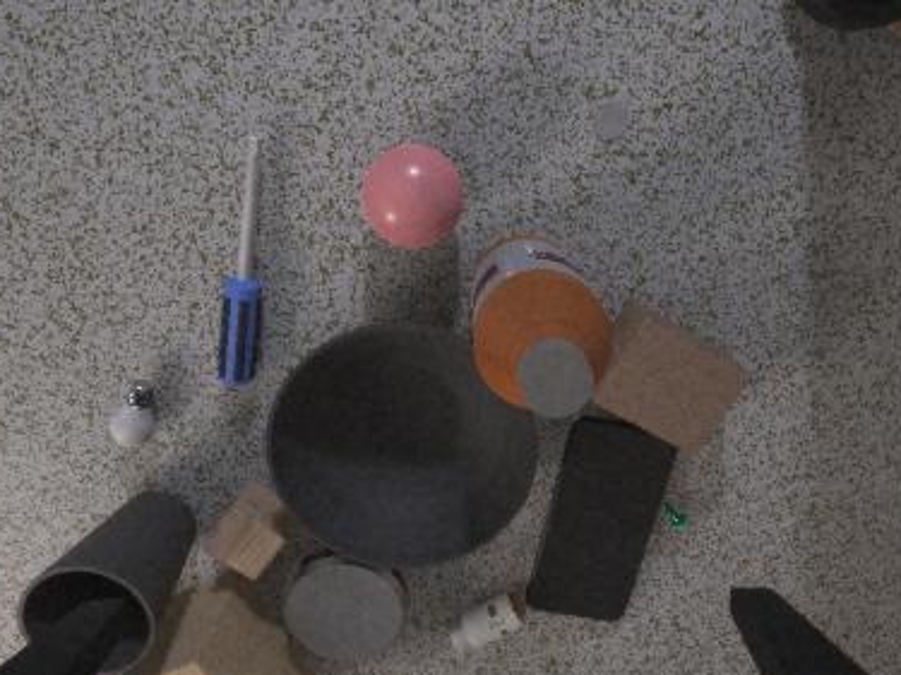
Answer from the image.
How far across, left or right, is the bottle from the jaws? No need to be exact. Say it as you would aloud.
Right by thirty-four millimetres
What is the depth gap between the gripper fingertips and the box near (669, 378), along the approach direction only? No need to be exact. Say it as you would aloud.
Two hundred eighty-seven millimetres
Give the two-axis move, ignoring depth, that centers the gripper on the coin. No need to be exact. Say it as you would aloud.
Right by eighty-six millimetres, up by ninety-two millimetres
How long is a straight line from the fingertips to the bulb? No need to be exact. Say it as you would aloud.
Three hundred seventy-nine millimetres
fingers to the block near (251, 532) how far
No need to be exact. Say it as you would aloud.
Three hundred sixty-one millimetres
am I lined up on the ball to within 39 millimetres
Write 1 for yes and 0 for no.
0
